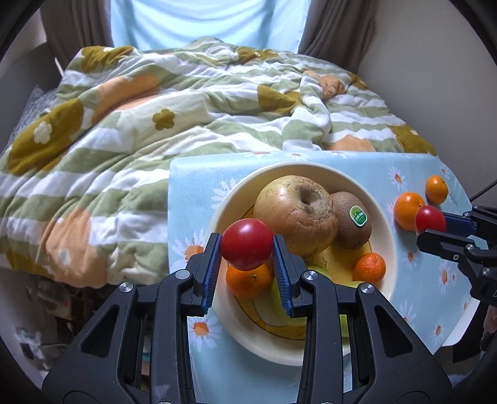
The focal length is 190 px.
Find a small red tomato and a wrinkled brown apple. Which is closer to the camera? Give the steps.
Small red tomato: pixel (247, 240), depth: about 10.5 cm
Wrinkled brown apple: pixel (294, 205), depth: about 13.2 cm
Compare the depths: 10.5 < 13.2
Closer to the camera: small red tomato
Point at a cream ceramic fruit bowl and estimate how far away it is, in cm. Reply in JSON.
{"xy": [278, 350], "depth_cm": 11.2}
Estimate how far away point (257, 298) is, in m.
0.150
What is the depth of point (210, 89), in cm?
55.4
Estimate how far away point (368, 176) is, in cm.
25.1
